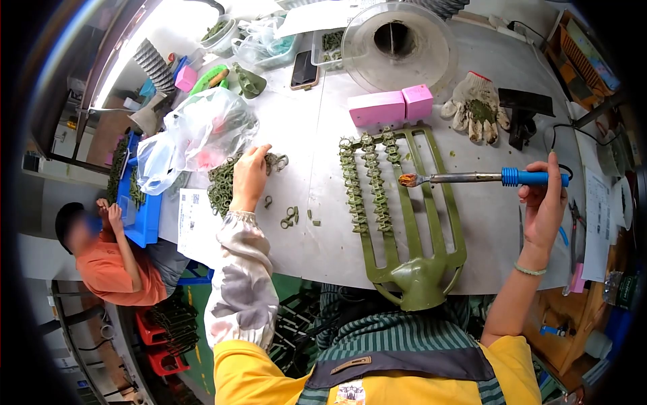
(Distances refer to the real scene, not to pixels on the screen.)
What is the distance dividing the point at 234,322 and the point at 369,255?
0.804ft

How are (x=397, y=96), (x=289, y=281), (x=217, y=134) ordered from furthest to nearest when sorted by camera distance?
(x=289, y=281) > (x=217, y=134) > (x=397, y=96)

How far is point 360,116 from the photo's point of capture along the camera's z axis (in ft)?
1.242

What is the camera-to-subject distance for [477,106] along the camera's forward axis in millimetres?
338

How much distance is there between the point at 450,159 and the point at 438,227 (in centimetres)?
14.5

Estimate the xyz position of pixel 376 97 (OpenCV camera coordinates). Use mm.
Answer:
(81, -215, 341)

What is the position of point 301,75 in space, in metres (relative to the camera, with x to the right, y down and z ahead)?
(-0.110, -0.464, 0.589)

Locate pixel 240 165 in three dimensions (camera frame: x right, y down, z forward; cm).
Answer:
(-18.0, -9.1, 36.7)

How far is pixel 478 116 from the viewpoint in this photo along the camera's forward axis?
332 millimetres

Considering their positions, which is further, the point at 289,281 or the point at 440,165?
the point at 289,281

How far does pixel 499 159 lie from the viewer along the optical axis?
326 millimetres

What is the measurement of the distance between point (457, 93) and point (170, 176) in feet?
2.577

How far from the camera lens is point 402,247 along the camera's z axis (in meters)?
0.367

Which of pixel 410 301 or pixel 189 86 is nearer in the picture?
pixel 410 301

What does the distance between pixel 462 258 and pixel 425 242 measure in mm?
77

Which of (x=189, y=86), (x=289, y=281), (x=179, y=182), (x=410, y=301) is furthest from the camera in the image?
(x=289, y=281)

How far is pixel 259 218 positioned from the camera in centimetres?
46.3

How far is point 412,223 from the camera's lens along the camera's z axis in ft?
1.107

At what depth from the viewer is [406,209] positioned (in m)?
0.345

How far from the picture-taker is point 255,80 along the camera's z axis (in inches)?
18.26

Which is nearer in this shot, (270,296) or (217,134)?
(270,296)

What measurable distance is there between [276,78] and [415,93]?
40.4 centimetres

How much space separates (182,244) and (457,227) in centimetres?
74.3
